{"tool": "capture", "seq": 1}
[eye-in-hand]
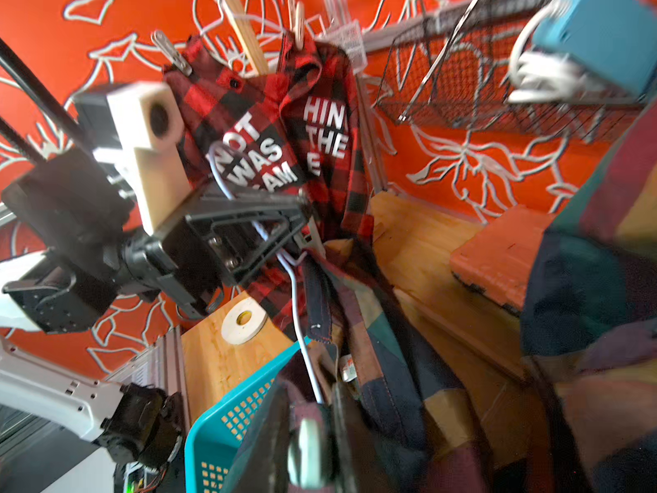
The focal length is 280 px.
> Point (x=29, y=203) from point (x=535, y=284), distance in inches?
17.6 in.
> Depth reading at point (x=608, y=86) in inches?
11.3 in.
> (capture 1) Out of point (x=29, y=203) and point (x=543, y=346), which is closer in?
Point (x=29, y=203).
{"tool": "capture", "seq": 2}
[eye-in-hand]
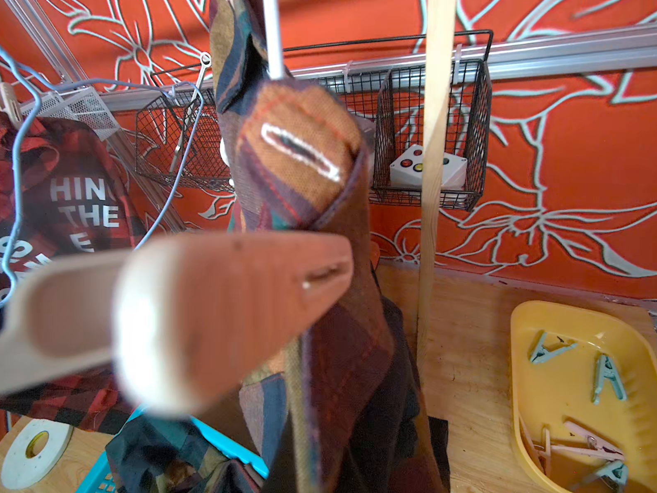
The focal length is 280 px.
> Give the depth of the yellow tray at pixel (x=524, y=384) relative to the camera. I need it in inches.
18.1 in.
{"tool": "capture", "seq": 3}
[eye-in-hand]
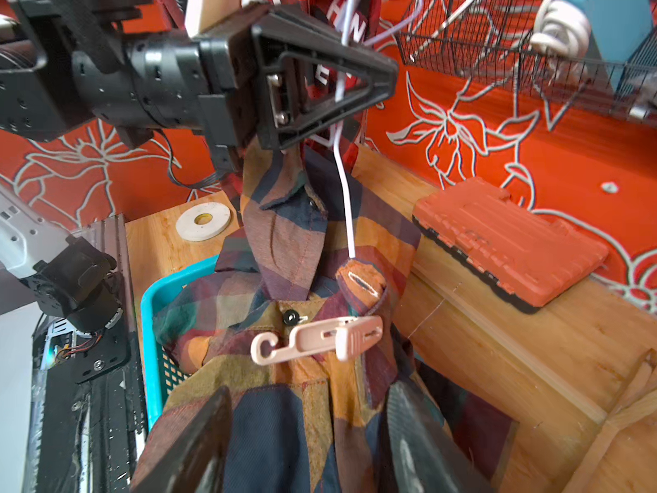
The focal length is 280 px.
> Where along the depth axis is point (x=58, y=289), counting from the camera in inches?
13.6 in.
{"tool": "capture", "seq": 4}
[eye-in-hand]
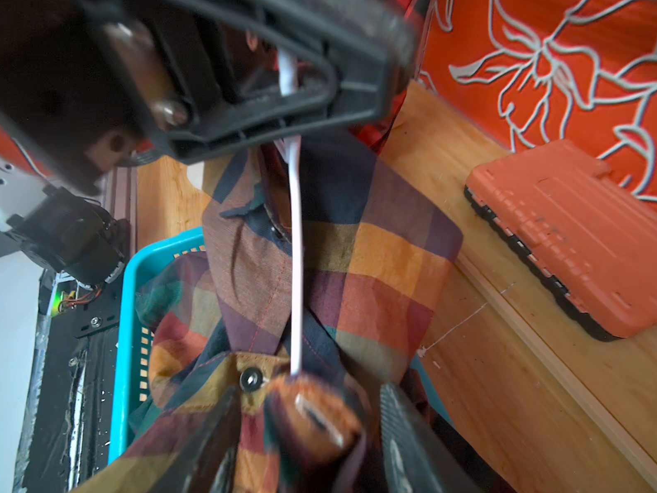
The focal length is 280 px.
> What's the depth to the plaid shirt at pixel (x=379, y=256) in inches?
6.8 in.
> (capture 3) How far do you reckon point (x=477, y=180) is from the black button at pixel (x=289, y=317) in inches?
23.2 in.
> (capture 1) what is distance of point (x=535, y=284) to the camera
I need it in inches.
12.2 in.
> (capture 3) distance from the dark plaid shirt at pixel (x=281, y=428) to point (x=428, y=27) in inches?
30.0 in.
